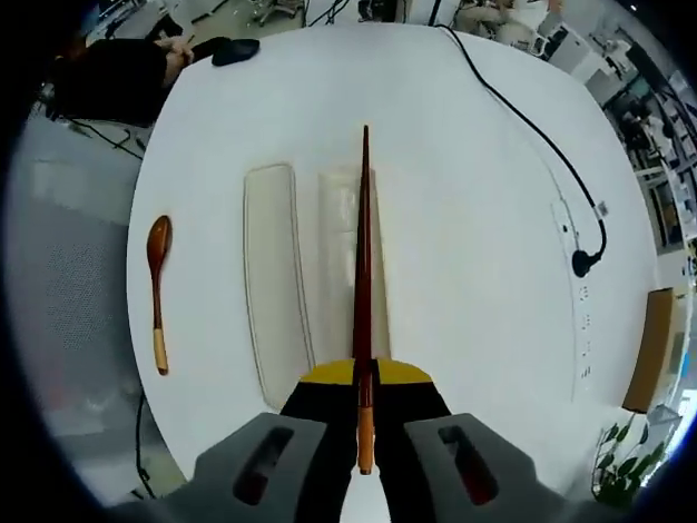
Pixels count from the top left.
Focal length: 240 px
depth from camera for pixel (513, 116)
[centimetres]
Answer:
24.3 centimetres, roughly.
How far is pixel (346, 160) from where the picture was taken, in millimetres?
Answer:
225 millimetres from the camera.
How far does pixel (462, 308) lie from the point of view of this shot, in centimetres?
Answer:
It's roughly 19.9 centimetres from the lens.
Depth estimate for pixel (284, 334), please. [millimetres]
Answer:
Its depth is about 196 millimetres.
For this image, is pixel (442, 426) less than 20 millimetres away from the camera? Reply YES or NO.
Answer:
NO
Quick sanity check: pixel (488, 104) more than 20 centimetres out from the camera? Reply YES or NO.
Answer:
YES
